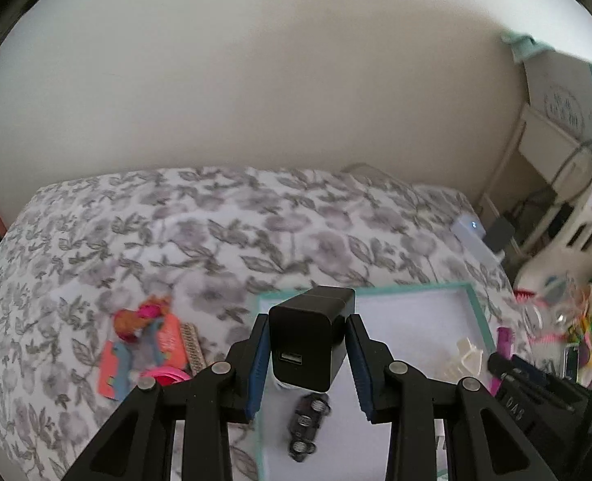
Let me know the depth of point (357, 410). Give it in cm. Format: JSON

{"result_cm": 21.3}

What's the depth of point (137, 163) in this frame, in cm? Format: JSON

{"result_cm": 51.5}

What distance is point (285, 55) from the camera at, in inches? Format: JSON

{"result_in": 14.5}

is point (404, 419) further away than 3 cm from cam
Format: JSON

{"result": true}

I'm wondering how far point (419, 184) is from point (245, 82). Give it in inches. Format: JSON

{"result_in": 17.6}

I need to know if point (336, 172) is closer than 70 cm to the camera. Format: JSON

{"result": true}

